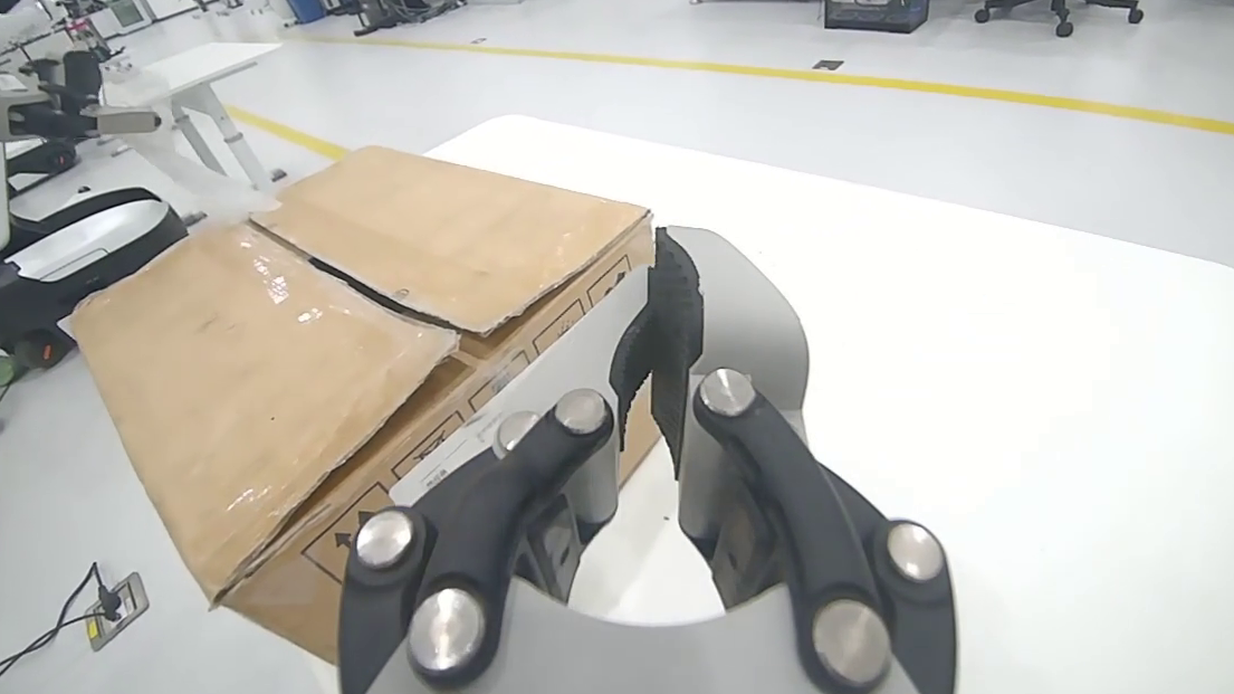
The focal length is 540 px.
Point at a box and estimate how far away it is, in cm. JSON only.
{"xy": [292, 358], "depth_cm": 24.4}
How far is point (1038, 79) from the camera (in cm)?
197.1
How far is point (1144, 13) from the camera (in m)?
2.311
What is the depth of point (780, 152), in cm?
187.9
